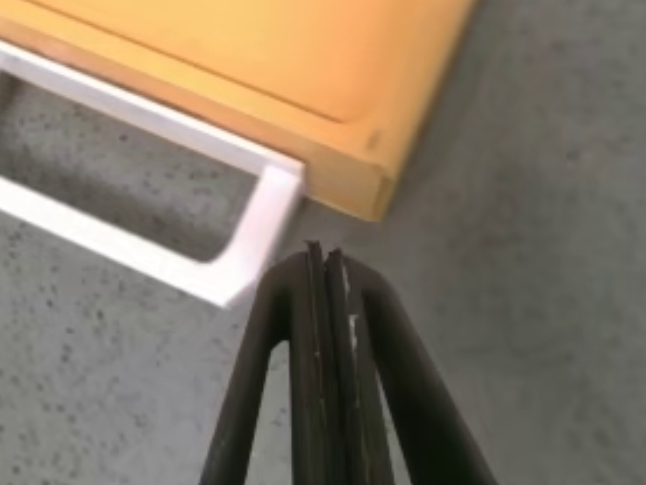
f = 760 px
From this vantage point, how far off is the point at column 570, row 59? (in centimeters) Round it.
33
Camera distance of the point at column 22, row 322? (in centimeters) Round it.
31
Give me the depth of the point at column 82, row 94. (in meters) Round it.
0.29
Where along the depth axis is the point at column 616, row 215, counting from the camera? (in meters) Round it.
0.32
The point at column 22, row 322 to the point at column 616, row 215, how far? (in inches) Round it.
10
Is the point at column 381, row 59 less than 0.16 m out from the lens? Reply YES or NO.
NO.
